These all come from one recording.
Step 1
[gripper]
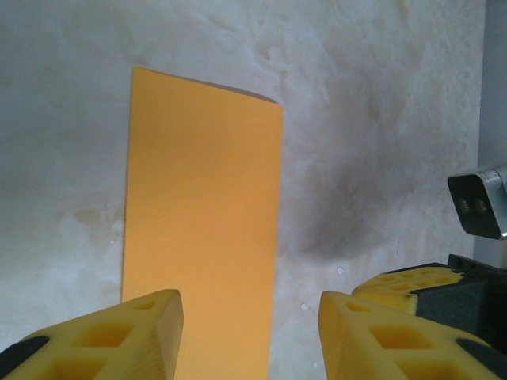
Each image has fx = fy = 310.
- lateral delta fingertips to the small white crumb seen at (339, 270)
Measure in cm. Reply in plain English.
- 7.7 centimeters to the right, approximately.
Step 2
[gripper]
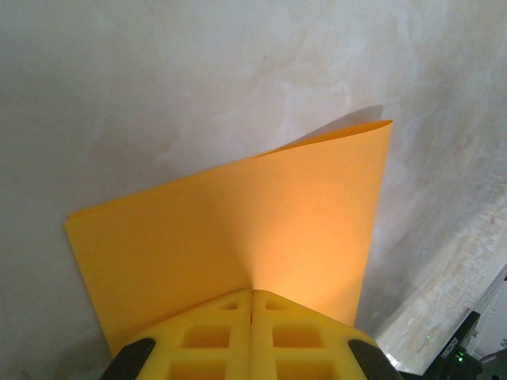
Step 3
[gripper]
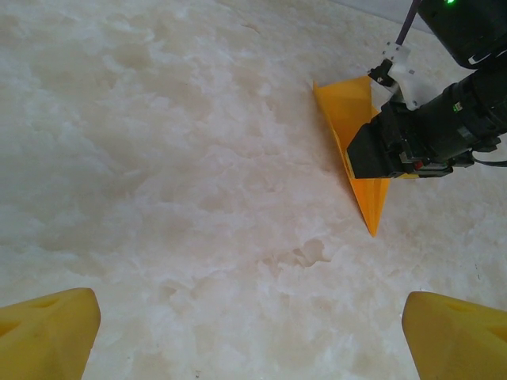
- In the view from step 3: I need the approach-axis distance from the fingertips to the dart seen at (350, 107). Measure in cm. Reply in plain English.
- 33.1 centimeters or so.
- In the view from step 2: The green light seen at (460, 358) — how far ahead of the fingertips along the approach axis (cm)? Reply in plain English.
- Roughly 19.2 centimeters ahead of the tips.
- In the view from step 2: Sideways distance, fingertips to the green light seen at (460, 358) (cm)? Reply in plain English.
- It comes to 26.8 centimeters to the right.
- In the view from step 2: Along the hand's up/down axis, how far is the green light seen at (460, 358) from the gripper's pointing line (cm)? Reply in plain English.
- Move 29.0 centimeters down.
